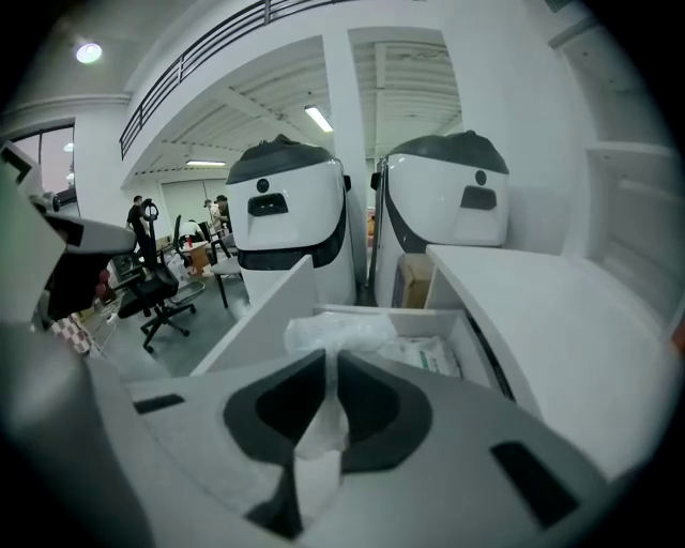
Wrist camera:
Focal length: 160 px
Can you tell how far pixel 402,185 is from the camera? Reply in plain English. The depth of pixel 402,185 is 54.6 cm.
Can you tell how far pixel 316,168 is from the camera? Reply in plain English. The depth of pixel 316,168 is 51.6 cm.
Can you tell how far pixel 484,271 is from the camera? Reply in plain English. The depth of pixel 484,271 is 16.1 cm.
Can you tell how far pixel 268,165 is from the camera? Reply in plain English. The depth of pixel 268,165 is 49.3 cm.
Can you tell how far pixel 259,284 is from the camera? Reply in plain English. The depth of pixel 259,284 is 71.1 cm.
Can you tell how far pixel 431,189 is from the camera? Reply in plain English. The depth of pixel 431,189 is 45.9 cm.
